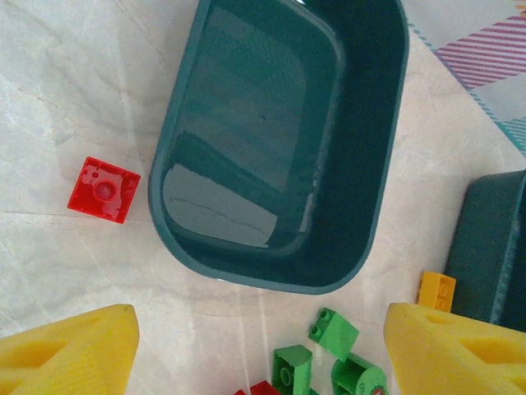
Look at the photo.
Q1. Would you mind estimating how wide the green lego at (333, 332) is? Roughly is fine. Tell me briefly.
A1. Around 0.04 meters across.

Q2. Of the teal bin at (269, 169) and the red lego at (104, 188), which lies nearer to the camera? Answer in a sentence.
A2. The red lego is closest.

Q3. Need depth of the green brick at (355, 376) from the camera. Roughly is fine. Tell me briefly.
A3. Roughly 0.29 meters.

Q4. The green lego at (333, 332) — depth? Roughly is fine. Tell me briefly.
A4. 0.28 meters.

